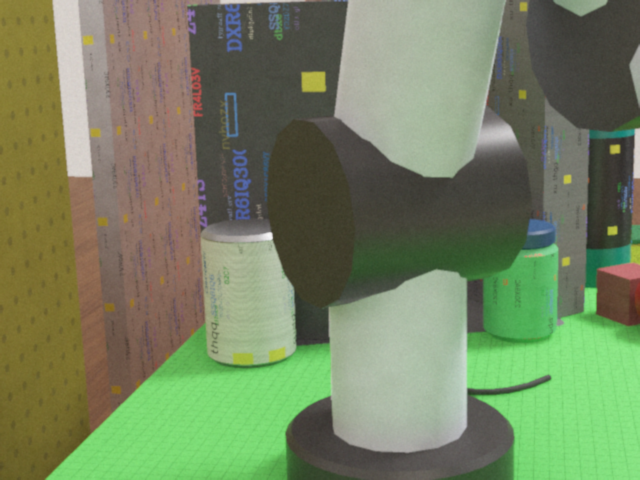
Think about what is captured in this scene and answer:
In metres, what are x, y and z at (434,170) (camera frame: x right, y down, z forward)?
(0.061, -0.037, 0.565)

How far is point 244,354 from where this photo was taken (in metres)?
0.848

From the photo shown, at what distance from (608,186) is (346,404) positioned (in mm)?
509

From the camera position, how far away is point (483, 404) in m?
0.674

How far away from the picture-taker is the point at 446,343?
60.4 cm

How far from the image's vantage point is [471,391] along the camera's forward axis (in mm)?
781

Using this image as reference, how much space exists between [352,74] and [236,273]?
308 mm

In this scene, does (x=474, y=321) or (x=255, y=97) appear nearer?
(x=255, y=97)

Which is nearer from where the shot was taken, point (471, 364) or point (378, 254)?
point (378, 254)

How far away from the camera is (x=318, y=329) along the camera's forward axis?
0.917 m

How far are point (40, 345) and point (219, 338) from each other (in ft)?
1.645

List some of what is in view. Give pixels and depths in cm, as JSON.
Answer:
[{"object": "cube", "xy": [618, 293], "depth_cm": 93.5}, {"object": "can", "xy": [246, 296], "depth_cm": 83.7}]

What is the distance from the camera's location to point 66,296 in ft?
4.425

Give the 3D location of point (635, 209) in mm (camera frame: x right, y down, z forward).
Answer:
(1393, -135, 4659)

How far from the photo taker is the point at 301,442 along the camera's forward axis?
2.053ft

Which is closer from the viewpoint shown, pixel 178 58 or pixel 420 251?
pixel 420 251

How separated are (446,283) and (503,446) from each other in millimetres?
104

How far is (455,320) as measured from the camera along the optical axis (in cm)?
60.6
